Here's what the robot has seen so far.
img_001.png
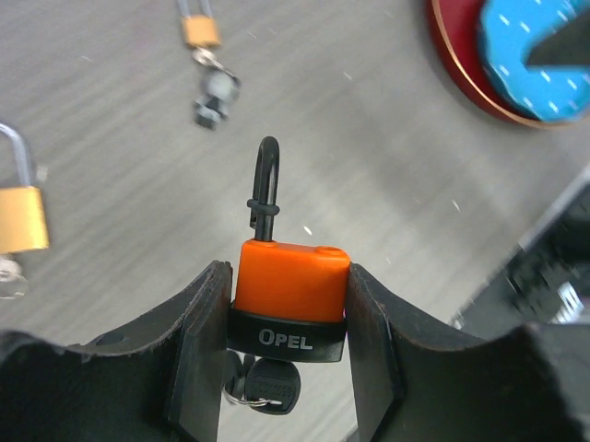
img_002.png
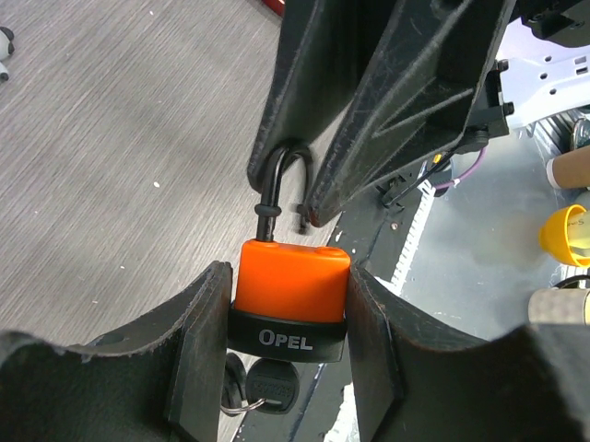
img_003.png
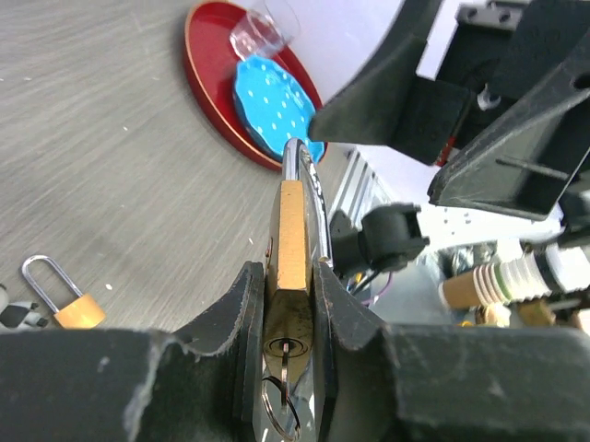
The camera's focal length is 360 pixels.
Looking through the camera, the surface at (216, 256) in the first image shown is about 0.340 meters away.
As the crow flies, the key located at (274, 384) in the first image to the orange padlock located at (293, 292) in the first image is 0.035 meters.
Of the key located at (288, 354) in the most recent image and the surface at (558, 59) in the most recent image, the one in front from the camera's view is the key located at (288, 354) in the most recent image.
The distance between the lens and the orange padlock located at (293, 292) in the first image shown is 0.131 meters.
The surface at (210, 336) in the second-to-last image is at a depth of 0.100 meters.
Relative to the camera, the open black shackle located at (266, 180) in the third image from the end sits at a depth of 0.137 meters.
